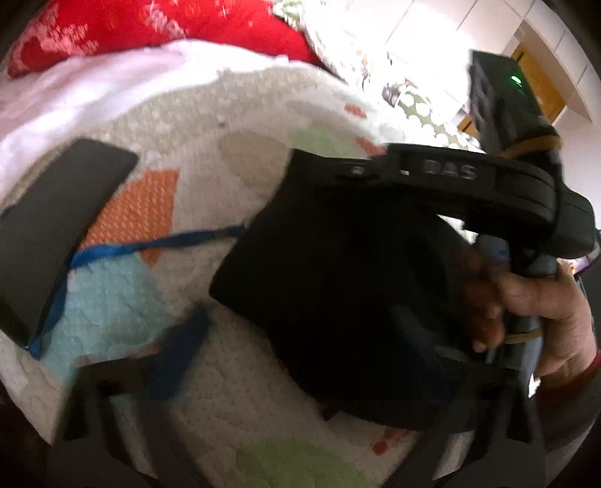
Input: the depth at point (183, 321) in centimetres?
Output: 10
Input: How far away from the viewer does point (192, 109) sit in centimetres?
Output: 20
Input: Camera-to-point (258, 383) range in centimetres?
Output: 10
Input: I'm checking: point (151, 170) further than 30 cm from the camera? (yes/no)
Output: No.
Input: Estimate how far from the lens point (308, 406) is. Measure in centimetres.
Output: 10
